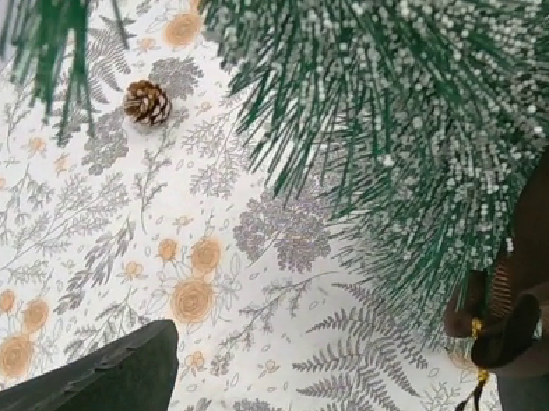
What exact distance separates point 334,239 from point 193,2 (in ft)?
1.030

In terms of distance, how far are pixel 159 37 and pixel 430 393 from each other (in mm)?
448

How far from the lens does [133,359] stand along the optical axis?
118 mm

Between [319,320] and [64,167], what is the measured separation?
316mm

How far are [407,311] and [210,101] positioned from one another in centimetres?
28.1

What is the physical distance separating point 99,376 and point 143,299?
0.403 meters

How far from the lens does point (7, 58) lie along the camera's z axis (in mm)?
666

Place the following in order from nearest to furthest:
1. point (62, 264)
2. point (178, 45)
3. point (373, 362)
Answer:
point (373, 362), point (62, 264), point (178, 45)

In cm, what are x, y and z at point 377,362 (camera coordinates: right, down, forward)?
(7.9, 12.0, 40.2)

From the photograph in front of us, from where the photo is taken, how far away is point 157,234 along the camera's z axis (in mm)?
514

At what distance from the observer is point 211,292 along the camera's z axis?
1.551 feet

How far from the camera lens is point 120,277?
0.510m

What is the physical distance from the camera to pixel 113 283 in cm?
51.1

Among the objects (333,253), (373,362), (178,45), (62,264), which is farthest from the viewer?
(178,45)

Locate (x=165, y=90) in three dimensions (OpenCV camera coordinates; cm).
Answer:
(-10.7, -11.4, 57.4)

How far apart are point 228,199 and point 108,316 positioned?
0.493 feet

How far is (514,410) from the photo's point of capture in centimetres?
11.9

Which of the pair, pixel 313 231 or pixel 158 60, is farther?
pixel 158 60

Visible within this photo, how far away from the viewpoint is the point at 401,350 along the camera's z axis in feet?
1.309

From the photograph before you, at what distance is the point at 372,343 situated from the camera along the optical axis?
1.341 feet

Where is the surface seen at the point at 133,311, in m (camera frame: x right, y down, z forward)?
(-0.124, 0.094, 0.493)

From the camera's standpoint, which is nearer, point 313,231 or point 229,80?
point 313,231
